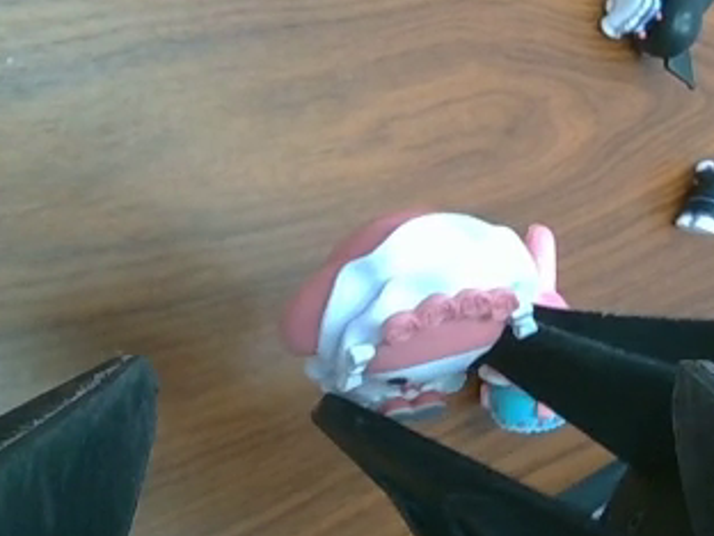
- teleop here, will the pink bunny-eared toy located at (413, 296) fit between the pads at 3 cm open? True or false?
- False.
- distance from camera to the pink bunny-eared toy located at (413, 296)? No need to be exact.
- Approx. 18 cm.
